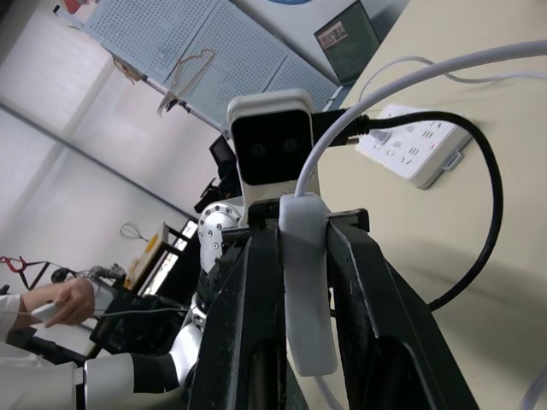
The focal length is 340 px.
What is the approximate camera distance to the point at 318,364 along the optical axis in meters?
0.11

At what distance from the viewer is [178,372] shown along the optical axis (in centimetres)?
36.2

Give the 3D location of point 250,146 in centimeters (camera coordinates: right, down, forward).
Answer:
(-0.9, -3.0, 17.7)

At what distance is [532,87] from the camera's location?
32.2 cm

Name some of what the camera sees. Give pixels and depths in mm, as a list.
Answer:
- switch [307,283]: 102 mm

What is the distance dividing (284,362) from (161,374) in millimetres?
354

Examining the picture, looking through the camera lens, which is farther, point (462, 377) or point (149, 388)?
point (149, 388)

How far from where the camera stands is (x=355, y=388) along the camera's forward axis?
68 mm

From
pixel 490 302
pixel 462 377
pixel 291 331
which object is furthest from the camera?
pixel 490 302

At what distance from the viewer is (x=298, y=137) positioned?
175 mm

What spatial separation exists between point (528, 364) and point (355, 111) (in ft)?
0.69

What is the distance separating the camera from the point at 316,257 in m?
0.10

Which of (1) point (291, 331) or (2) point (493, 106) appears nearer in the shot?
(1) point (291, 331)

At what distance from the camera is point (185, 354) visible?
1.131 feet

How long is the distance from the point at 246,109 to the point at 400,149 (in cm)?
28.5

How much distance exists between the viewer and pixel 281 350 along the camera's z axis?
60mm

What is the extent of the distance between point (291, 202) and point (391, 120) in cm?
12.3

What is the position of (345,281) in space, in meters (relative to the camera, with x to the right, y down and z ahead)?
(0.017, 0.017, 0.075)
